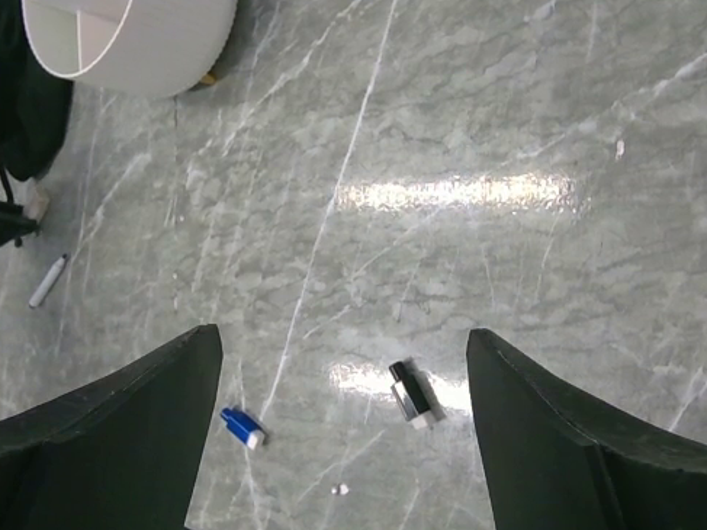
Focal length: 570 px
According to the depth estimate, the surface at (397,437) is 34.8 cm from the camera.
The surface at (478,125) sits 31.5 cm from the camera.
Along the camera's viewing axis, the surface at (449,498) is 32.9 cm out.
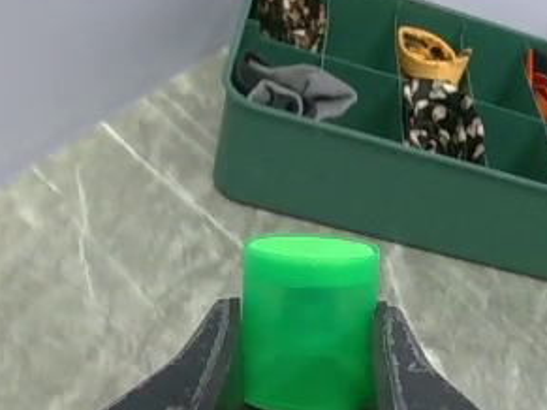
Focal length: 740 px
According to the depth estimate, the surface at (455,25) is 63.0 cm from the camera.
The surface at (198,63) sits 62.4 cm from the camera.
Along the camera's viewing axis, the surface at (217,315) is 13.7 cm out.
